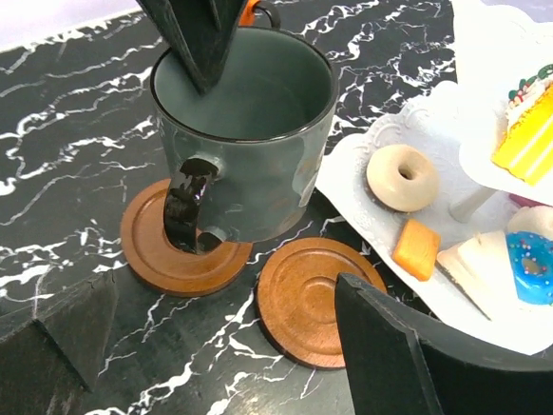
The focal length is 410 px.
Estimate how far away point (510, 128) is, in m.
0.260
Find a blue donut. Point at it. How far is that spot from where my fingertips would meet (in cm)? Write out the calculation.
Where the fingertips would meet: pixel (222, 281), depth ≈ 14.9 cm
Blue donut: pixel (541, 266), depth ≈ 35.1 cm
Forward = object depth − fingertip depth = 35.1 − 14.9 = 20.2 cm
Right of the fingertips ≈ 26.4 cm
Down from the fingertips ≈ 1.2 cm
Distance = √(forward² + right² + down²) = √(20.2² + 26.4² + 1.2²) = 33.3 cm
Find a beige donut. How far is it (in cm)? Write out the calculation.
Position in the image: (401, 171)
Opposite edges: (376, 151), (428, 204)
Size in the image = √((428 − 376)² + (204 − 151)²) = 74 px
True size ≈ 6.8 cm
Distance from the camera = focal length × true size ÷ size in the image = 410 × 6.8 ÷ 74 = 37.7 cm
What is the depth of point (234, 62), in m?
0.233
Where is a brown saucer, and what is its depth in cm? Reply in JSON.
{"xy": [306, 264], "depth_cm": 34.6}
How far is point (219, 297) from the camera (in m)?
0.330
